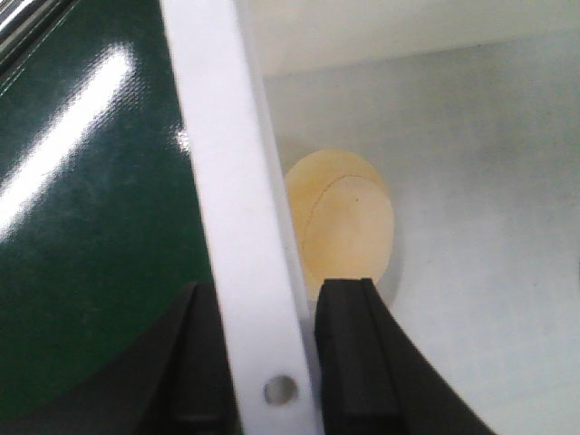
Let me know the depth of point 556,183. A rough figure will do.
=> 13in
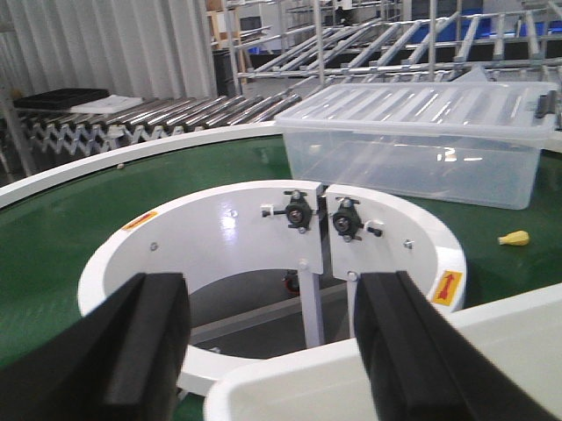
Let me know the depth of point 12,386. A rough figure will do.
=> 3in
